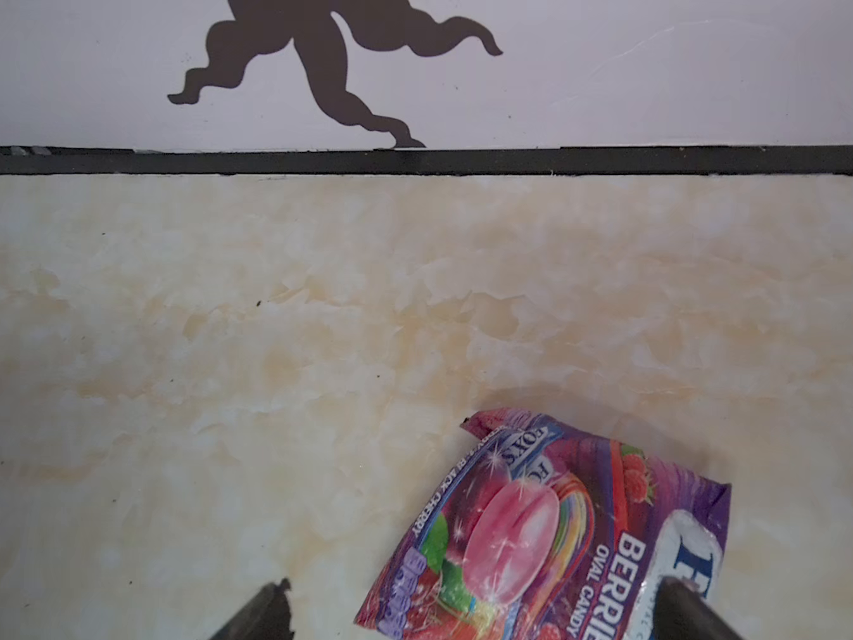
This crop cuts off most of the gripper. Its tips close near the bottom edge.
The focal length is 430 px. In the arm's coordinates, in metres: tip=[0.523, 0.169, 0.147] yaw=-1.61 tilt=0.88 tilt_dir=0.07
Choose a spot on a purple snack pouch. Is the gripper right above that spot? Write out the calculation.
Purple snack pouch: pixel (534, 556)
Where the gripper would land: (492, 582)
Gap right in the image: about 0.019 m
Gap up in the image: about 0.010 m
Image right, in the arm's axes = (cos(yaw), sin(yaw)) = (cos(-1.61), sin(-1.61)) = (-0.039, -0.999)
Image up, in the arm's axes = (-sin(yaw), cos(yaw)) = (0.999, -0.039)
Move = gap right * image right + gap up * image up = 0.019 * (-0.039, -0.999) + 0.010 * (0.999, -0.039) = (0.009, -0.019) m
New position = tip + move = (0.523, 0.169) + (0.009, -0.019) = (0.532, 0.150) m
Length of the move = sqrt(0.009^2 + (-0.019)^2) = 0.021 m
Lined up (within 0.02 m)? 0.021 >= 0.02, so no
